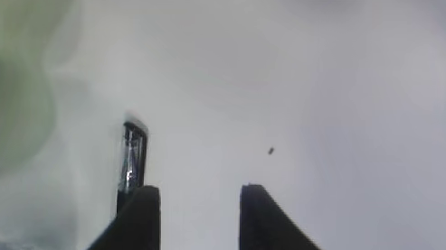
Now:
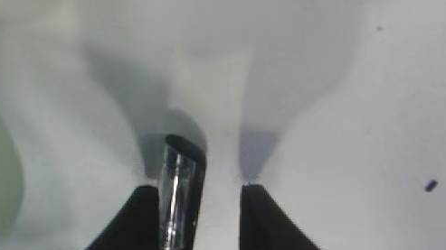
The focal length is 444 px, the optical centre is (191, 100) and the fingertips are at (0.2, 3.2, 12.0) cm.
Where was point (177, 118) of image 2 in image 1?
[129, 114]
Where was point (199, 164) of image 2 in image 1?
[144, 138]
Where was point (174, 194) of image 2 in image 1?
[129, 154]
